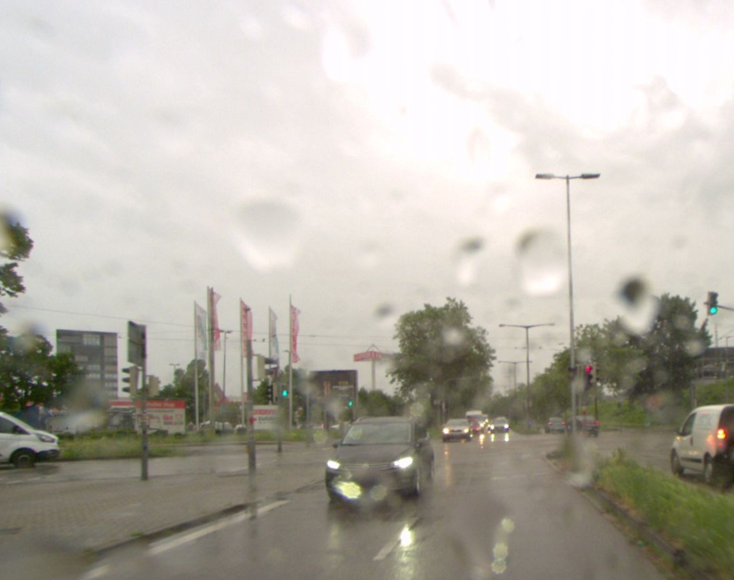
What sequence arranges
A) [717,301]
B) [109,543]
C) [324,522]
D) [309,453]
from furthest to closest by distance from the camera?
[309,453]
[717,301]
[324,522]
[109,543]

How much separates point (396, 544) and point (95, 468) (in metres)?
18.6

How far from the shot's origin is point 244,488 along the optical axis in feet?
52.3

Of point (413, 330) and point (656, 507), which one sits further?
point (413, 330)

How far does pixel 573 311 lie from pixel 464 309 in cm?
4165

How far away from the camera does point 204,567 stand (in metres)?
7.43

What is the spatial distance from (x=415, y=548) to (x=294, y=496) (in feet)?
23.4

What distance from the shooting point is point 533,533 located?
26.5 ft

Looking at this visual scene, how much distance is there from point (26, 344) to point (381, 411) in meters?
30.1

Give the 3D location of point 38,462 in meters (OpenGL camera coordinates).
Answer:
(-10.96, -6.09, -23.52)

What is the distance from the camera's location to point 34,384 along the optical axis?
5384 centimetres

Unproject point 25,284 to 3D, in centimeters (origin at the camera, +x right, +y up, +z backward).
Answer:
(-2434, -31, -5367)

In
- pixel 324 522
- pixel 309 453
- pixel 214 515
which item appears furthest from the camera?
pixel 309 453

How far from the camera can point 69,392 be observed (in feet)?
182

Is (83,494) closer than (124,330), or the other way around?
(83,494)

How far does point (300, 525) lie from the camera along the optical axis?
10017 millimetres

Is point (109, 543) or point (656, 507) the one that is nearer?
point (656, 507)

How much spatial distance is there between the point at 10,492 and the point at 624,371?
67205 mm

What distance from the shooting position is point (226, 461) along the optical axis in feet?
82.2

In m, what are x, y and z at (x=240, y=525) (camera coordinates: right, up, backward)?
(-2.06, -3.97, -10.62)

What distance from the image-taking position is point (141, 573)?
23.9 ft

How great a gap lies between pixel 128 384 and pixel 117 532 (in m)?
9.12

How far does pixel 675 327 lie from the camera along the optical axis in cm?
7213
